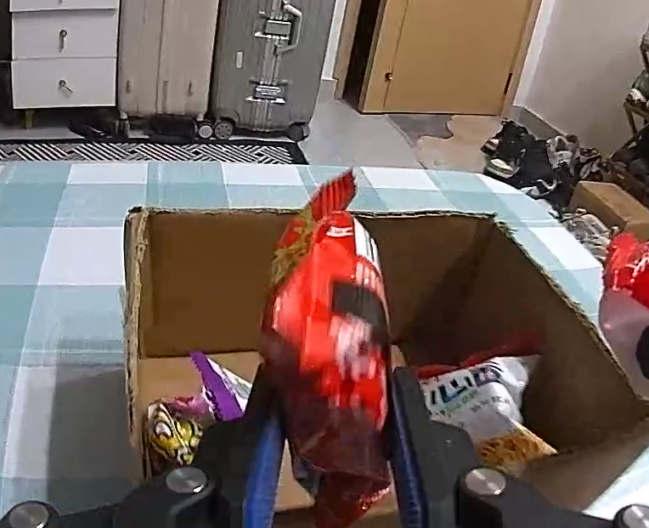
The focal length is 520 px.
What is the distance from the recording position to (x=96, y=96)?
169.6 cm

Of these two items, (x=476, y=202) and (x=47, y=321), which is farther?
(x=476, y=202)

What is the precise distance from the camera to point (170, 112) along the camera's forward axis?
1.816 meters

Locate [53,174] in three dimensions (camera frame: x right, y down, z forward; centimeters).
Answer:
(-29.7, -9.5, 51.2)

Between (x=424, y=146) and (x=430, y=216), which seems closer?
(x=430, y=216)

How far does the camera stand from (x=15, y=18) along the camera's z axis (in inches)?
56.44

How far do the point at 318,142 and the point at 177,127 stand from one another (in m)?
0.573

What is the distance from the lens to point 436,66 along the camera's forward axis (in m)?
2.621

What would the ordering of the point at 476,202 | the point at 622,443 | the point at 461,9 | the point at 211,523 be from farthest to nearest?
the point at 461,9
the point at 476,202
the point at 622,443
the point at 211,523

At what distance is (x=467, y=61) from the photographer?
2669 mm

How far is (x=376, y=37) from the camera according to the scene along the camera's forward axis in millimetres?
2409

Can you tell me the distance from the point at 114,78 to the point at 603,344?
183.7 centimetres

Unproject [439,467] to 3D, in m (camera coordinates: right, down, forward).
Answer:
(0.018, 0.033, 0.079)

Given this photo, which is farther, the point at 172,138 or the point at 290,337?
the point at 172,138

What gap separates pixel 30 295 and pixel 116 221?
12.6 cm

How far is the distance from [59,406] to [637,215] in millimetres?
1794

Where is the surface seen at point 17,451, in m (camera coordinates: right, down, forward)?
(-0.181, 0.111, 0.256)

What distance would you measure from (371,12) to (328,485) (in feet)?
8.935

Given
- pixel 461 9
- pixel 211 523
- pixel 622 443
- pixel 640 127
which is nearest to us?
pixel 211 523

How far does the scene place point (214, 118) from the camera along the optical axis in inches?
75.16

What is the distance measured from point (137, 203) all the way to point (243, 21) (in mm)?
1419

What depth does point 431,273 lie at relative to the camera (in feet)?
1.094

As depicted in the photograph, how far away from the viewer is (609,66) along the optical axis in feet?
7.282
